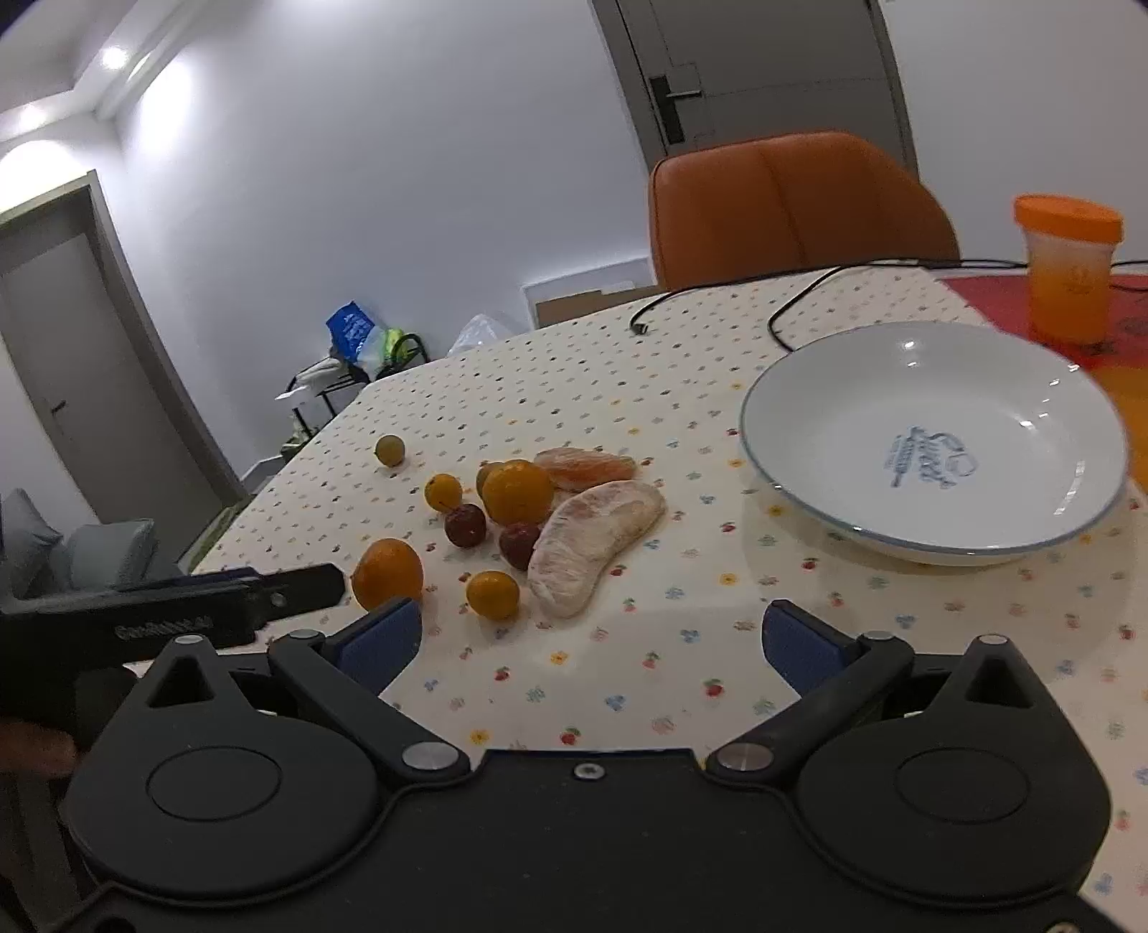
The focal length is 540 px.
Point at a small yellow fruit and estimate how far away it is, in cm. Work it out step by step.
Pixel: (492, 594)
Edge pixels: (466, 595), (519, 595)
Size in pixels = 519 − 466 = 53 px
Actual size ≈ 2.5 cm
Distance = focal length × actual size / size in pixels = 540 × 2.5 / 53 = 25.5 cm
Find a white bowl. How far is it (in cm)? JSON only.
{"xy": [958, 445], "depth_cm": 23.6}
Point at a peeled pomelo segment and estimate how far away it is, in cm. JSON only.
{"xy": [600, 522], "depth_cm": 26.4}
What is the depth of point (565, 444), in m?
0.370
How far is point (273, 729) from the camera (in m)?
0.054
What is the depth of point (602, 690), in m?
0.198
